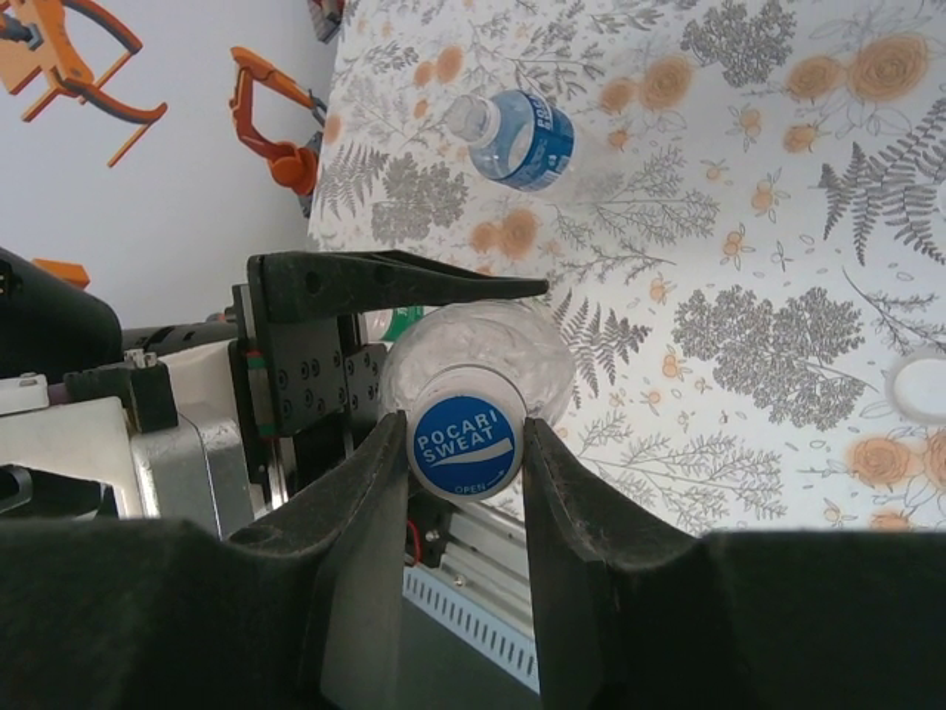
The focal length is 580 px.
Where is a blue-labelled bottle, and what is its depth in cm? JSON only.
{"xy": [526, 147], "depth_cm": 39.4}
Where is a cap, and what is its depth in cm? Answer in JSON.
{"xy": [467, 414], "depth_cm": 13.5}
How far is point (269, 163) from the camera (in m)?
0.803
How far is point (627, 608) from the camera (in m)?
0.053
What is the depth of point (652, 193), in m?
0.452
